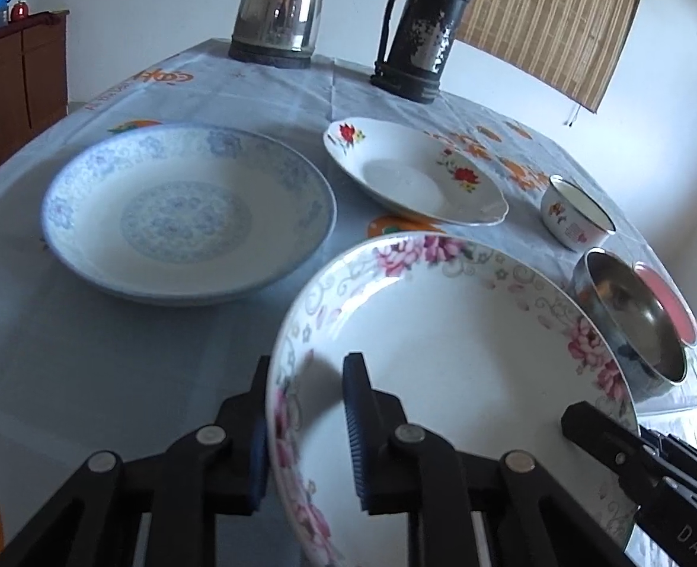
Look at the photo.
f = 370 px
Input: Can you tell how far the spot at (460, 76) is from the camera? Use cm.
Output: It's about 170.1 cm away.
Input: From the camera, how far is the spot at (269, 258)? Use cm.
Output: 20.3 cm or so.
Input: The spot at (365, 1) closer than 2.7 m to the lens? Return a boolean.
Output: true
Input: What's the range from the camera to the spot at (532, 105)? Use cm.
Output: It's 176.9 cm away.
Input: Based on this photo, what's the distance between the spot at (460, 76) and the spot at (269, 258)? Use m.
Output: It's about 1.990 m.
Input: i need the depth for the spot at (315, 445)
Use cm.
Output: Approximately 11.3 cm.
